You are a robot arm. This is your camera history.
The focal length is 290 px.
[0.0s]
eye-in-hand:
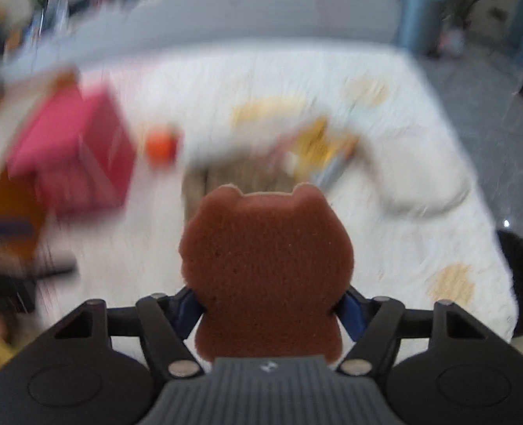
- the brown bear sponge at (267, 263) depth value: 10.0 cm
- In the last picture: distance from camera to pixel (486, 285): 25.7 cm
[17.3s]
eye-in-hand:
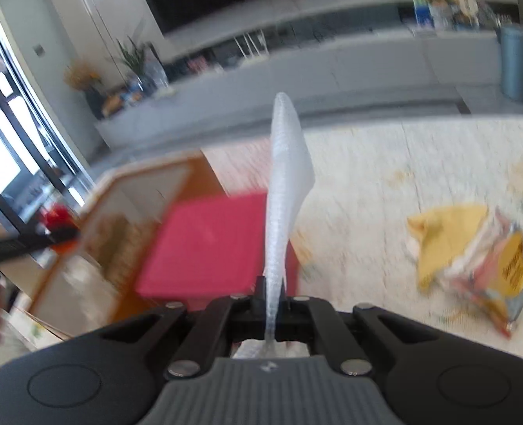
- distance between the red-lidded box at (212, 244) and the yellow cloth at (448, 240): 23.9 cm
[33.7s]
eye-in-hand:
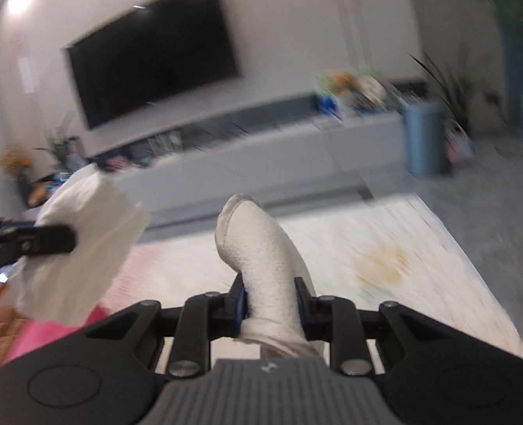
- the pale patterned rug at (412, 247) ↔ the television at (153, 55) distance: 181.1 cm
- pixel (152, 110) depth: 184.3 cm
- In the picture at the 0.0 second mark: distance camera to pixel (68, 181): 27.9 cm
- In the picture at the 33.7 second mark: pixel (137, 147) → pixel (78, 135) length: 56.1 cm
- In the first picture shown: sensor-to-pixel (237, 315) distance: 10.2 cm
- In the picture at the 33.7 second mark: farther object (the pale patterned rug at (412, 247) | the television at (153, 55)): The television
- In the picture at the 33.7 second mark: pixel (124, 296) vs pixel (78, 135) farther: Pixel (78, 135)
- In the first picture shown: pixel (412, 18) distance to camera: 113.5 cm
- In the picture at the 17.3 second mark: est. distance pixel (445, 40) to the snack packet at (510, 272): 152.6 cm
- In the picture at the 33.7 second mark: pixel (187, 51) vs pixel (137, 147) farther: Pixel (137, 147)
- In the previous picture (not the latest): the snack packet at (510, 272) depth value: 19.6 cm
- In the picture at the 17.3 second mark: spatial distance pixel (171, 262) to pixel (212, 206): 6.7 cm
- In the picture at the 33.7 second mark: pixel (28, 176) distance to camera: 210.8 cm
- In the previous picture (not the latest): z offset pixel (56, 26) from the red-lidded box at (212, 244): 158.7 cm
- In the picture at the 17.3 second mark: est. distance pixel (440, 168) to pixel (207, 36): 193.0 cm
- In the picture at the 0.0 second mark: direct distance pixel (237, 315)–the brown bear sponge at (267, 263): 2.3 cm
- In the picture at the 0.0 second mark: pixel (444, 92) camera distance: 112.1 cm
